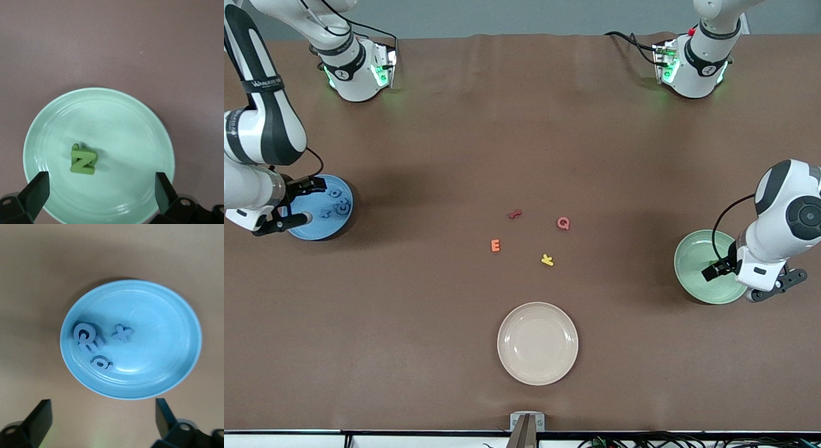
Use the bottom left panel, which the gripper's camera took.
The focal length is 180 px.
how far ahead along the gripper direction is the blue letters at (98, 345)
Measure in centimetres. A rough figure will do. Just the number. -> 11
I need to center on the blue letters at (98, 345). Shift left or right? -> left
